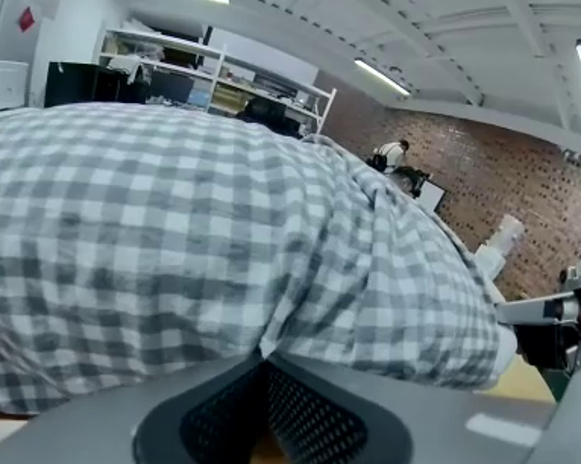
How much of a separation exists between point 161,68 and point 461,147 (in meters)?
4.69

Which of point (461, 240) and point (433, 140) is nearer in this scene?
point (461, 240)

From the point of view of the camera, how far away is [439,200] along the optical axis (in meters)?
3.27

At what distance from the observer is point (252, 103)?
1.59 meters

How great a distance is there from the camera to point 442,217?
10.868ft

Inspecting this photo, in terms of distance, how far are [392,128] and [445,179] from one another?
1845 millimetres

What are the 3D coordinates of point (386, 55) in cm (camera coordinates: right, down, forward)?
(164.1, -293.1, 323.4)

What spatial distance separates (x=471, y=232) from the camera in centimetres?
287.9

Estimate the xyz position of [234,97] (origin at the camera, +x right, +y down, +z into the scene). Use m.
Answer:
(-0.827, -2.100, 3.243)

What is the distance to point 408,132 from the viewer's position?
420.8 cm

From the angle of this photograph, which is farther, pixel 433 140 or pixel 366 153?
pixel 366 153

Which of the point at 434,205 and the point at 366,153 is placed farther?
the point at 366,153

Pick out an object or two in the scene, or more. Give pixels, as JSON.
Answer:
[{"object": "checked pillowcase", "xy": [169, 244]}]

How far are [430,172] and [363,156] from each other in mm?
1813

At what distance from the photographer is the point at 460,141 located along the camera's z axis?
3.26m

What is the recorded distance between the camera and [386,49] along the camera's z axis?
10.031 ft

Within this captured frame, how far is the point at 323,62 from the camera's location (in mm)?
3963

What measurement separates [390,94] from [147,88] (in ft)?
15.59
